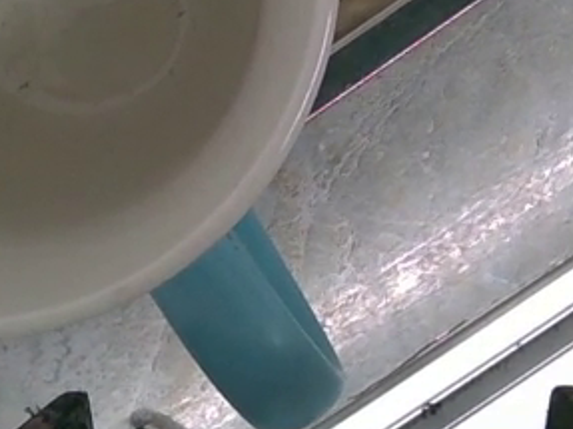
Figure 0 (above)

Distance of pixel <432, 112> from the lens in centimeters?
About 19.1 cm
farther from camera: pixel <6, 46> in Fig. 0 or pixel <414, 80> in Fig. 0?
Pixel <414, 80> in Fig. 0
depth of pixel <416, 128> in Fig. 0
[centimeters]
About 19.2 cm
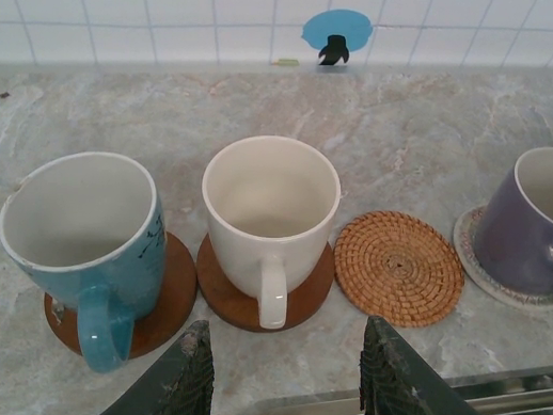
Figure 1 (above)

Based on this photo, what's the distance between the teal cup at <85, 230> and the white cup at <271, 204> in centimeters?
About 12.9 cm
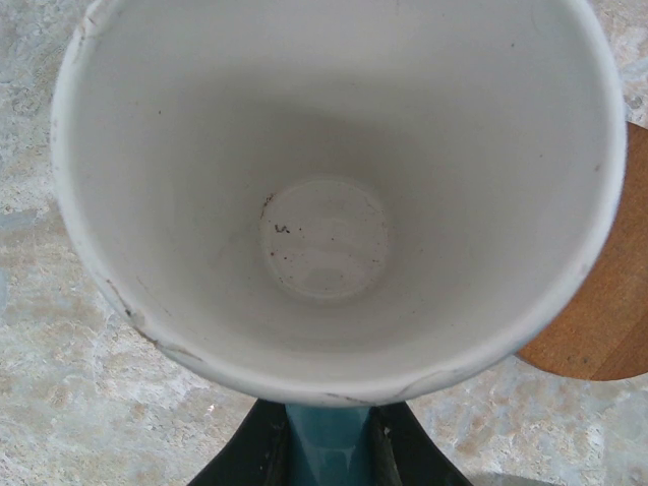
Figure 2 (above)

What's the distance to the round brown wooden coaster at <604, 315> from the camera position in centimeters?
About 15.8 cm
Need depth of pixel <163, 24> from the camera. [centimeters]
About 7.3 cm
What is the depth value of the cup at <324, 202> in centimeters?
About 15.8 cm
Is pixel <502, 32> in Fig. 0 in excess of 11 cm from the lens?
Yes
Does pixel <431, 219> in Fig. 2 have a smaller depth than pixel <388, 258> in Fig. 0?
Yes
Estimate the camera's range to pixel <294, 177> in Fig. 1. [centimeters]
About 28.5 cm
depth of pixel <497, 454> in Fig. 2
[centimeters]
About 16.3 cm
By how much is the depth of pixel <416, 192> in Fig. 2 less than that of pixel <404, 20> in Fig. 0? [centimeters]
5.7 cm
